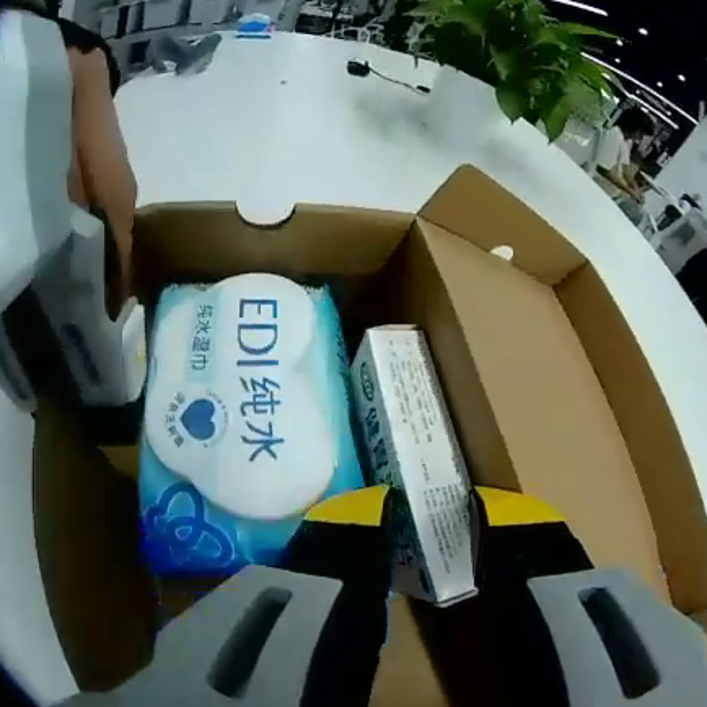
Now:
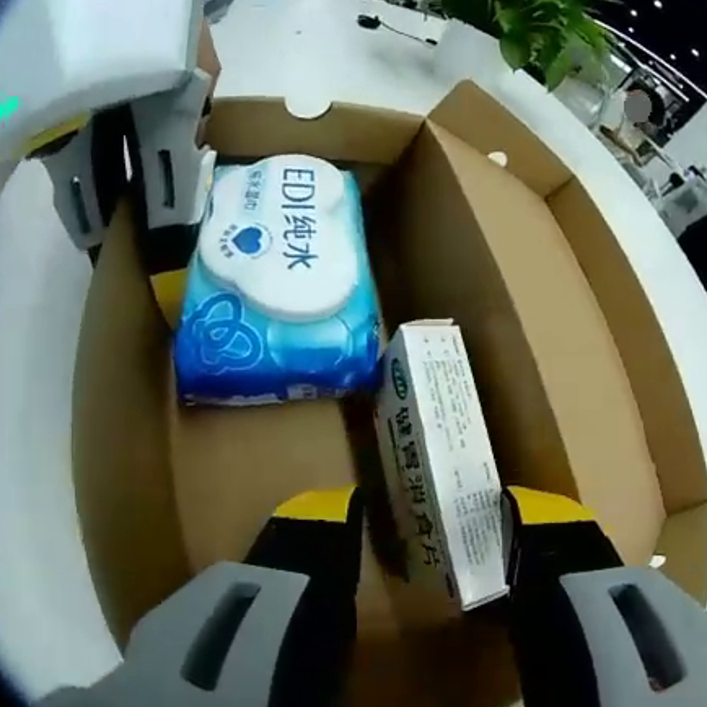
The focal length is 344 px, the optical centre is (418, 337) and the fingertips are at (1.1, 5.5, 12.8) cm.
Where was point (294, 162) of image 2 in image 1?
[253, 287]
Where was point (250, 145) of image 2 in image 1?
[203, 264]
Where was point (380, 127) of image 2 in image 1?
[359, 231]
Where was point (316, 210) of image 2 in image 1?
[280, 367]
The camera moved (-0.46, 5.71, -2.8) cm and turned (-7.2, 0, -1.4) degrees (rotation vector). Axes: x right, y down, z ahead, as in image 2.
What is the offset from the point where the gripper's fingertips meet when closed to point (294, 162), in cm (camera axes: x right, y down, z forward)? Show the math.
Match in image 1: (253, 287)
Lens distortion: too large to triangulate
Estimated depth ~ 17.1 cm
Right of the camera ~ -7.2 cm
Down from the camera ~ -10.2 cm
From the fingertips = (right, down, depth) - fingertips = (-7.2, -10.2, 17.1) - (1.1, 5.5, 12.8) = (-8.3, -15.7, 4.3) cm
Between the fingers? no
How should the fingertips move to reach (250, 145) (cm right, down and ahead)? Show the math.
Match in image 1: (203, 264)
Lens distortion: too large to triangulate
Estimated depth ~ 16.4 cm
Right of the camera ~ -10.1 cm
Down from the camera ~ -11.5 cm
From the fingertips = (right, down, depth) - fingertips = (-10.1, -11.5, 16.4) - (1.1, 5.5, 12.8) = (-11.2, -17.0, 3.6) cm
Between the fingers? no
